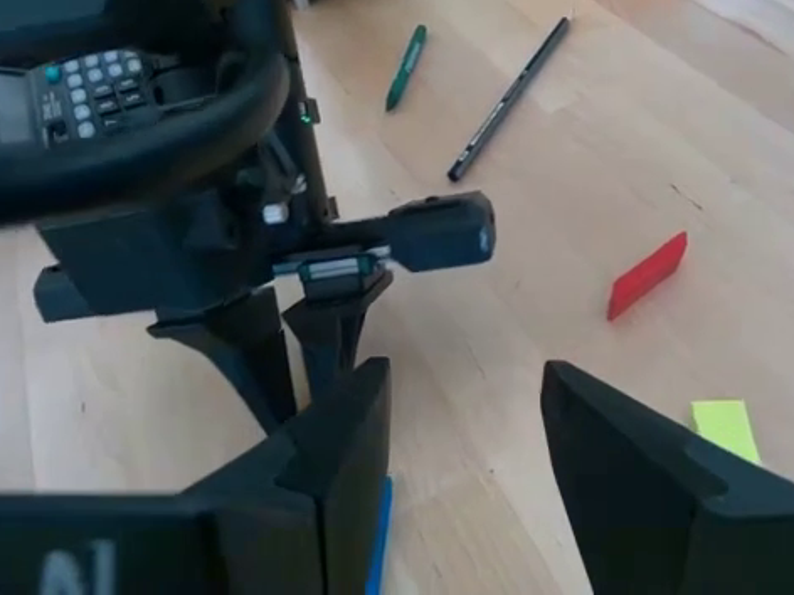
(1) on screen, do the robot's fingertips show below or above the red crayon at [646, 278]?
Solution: below
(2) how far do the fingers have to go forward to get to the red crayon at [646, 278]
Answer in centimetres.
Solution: 13.7 centimetres
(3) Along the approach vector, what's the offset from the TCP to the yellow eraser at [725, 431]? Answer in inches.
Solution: 3.3 inches
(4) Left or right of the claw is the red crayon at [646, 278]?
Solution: right
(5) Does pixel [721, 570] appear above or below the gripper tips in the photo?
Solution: below
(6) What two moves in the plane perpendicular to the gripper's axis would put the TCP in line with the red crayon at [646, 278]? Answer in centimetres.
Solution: 9.3 centimetres right / 2.6 centimetres down
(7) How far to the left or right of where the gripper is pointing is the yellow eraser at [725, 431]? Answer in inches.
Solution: 4.3 inches right
